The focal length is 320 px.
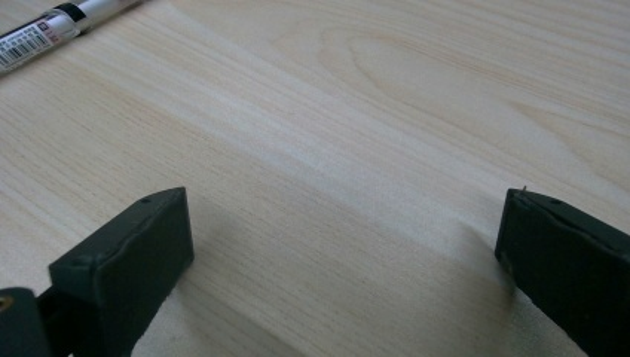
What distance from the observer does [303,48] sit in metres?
0.138

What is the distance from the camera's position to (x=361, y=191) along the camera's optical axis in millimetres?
108

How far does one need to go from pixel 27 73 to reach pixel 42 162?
0.047m

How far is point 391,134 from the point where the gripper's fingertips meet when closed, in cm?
3.0

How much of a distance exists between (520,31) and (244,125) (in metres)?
0.129

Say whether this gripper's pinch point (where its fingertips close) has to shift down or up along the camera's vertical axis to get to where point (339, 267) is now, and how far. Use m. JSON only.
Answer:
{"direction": "down", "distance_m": 0.020}

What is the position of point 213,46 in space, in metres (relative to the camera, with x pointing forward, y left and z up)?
(0.139, 0.044, 0.057)

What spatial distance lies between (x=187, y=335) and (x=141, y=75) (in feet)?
0.336

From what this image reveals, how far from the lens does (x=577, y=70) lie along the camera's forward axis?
0.133m

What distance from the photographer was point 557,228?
0.218ft

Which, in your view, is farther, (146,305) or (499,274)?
(499,274)

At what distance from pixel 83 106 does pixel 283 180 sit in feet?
0.279

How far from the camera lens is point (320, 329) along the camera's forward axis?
0.089 m

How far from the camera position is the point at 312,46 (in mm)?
139

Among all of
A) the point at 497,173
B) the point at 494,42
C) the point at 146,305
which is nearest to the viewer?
the point at 146,305

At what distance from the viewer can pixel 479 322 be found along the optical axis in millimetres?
89

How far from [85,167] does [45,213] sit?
0.019 meters

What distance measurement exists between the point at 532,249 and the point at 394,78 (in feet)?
0.271

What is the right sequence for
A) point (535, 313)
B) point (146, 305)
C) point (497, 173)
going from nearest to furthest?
point (146, 305), point (535, 313), point (497, 173)

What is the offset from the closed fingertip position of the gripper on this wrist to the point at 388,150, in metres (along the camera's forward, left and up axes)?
(0.003, -0.017, 0.016)

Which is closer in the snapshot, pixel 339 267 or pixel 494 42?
pixel 339 267

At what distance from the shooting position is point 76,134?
0.387 feet

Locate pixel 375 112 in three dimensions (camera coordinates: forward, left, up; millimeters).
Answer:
(123, -23, 25)

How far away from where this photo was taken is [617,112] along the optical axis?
12.3cm

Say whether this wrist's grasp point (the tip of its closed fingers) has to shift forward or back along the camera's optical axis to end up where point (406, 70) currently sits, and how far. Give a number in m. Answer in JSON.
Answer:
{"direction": "forward", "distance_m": 0.020}

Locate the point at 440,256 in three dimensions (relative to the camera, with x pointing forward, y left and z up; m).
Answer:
(0.098, -0.038, -0.024)

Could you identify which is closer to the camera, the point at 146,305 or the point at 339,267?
the point at 146,305
